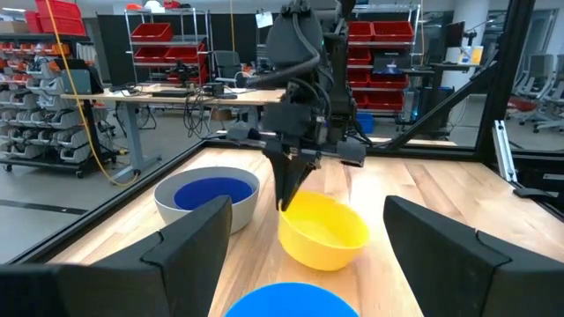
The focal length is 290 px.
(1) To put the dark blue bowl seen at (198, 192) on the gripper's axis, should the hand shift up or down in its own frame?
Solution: down
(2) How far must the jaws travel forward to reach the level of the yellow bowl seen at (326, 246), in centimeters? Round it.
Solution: 17 cm
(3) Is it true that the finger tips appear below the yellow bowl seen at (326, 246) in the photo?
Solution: no
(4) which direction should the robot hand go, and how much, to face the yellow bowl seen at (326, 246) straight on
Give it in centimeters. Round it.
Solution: 4 cm right / 14 cm down
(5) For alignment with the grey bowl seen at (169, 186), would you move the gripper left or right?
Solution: left
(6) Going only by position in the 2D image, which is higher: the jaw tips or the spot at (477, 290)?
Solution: the jaw tips
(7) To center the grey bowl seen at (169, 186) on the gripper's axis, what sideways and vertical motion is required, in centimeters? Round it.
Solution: 20 cm left / 14 cm down
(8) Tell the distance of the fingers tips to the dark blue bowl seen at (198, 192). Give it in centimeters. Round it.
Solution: 40 cm
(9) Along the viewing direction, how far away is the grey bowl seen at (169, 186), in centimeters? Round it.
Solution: 46 cm
